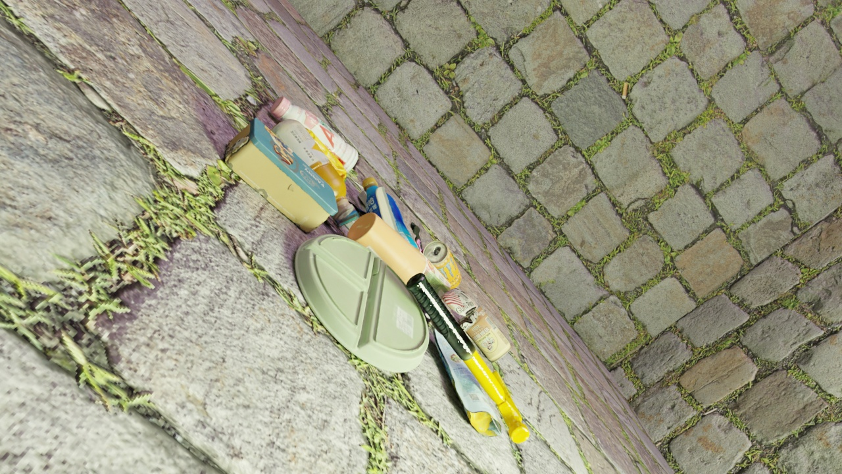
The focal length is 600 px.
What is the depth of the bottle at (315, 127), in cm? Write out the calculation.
Endpoints: (275, 101), (356, 163)
Actual size ≈ 20.6 cm
Size in the image = √((356 − 275)² + (163 − 101)²) = 102 px
Depth = focal length × actual size ÷ size in the image = 600 × 20.6 ÷ 102 = 121.2 cm
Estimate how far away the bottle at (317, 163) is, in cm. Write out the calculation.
Endpoints: (287, 119), (357, 218)
Actual size ≈ 20.4 cm
Size in the image = √((357 − 287)² + (218 − 119)²) = 121 px
Depth = focal length × actual size ÷ size in the image = 600 × 20.4 ÷ 121 = 101.2 cm
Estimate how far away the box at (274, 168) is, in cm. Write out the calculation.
Endpoints: (236, 135), (326, 220)
Actual size ≈ 18.0 cm
Size in the image = √((326 − 236)² + (220 − 135)²) = 124 px
Depth = focal length × actual size ÷ size in the image = 600 × 18.0 ÷ 124 = 87.1 cm
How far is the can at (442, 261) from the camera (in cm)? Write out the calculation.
Endpoints: (428, 243), (460, 284)
Actual size ≈ 11.3 cm
Size in the image = √((460 − 428)² + (284 − 243)²) = 52 px
Depth = focal length × actual size ÷ size in the image = 600 × 11.3 ÷ 52 = 130.4 cm
